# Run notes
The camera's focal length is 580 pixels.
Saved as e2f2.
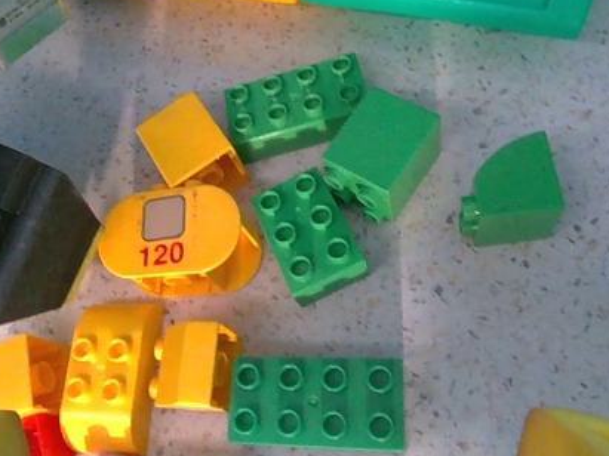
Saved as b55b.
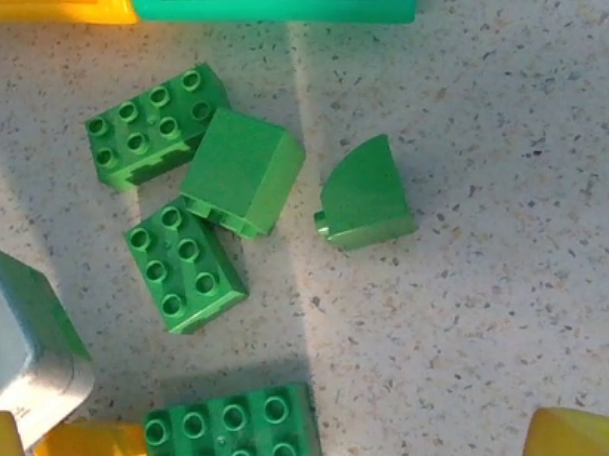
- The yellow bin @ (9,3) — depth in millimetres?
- ~265 mm.
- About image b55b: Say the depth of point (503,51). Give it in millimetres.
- ~239 mm.
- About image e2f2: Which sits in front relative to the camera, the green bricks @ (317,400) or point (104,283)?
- The green bricks @ (317,400).
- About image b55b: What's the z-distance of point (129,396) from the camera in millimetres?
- ~245 mm.
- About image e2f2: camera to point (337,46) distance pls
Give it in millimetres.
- ~291 mm.
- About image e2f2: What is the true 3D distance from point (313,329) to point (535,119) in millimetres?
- ~131 mm.
